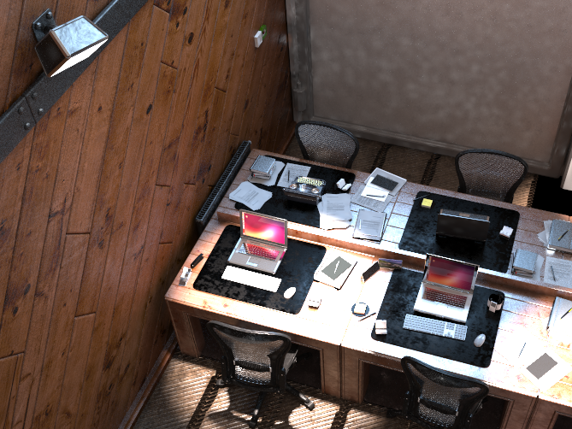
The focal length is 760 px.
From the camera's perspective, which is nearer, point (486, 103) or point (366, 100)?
point (486, 103)

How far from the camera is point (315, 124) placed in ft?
21.1

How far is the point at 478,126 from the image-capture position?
7.30 meters

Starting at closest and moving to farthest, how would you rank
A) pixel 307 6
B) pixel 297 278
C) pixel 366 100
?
pixel 297 278 < pixel 307 6 < pixel 366 100

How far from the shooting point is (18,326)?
4211mm

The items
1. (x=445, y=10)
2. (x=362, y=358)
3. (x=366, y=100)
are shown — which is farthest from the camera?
(x=366, y=100)

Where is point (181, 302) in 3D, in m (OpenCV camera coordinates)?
(-0.76, 0.64, 5.60)

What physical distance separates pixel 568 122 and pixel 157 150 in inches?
149

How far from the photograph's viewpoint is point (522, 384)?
16.2 ft

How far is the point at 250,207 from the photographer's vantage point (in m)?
6.21

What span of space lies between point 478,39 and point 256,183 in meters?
2.33

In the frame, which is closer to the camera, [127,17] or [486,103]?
[127,17]

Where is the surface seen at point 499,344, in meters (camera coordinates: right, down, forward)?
(1.48, 0.90, 5.14)

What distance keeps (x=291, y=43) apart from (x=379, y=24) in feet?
2.90

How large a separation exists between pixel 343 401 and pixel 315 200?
1611 mm

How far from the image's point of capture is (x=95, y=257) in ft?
15.8

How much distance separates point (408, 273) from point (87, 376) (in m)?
2.38

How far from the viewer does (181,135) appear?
561cm

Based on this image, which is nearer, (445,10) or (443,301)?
(443,301)

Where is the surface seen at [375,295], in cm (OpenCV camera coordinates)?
(66, 59, 552)

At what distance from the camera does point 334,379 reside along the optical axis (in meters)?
5.60

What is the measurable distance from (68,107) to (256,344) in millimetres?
1947

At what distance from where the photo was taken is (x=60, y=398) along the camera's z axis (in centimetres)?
478
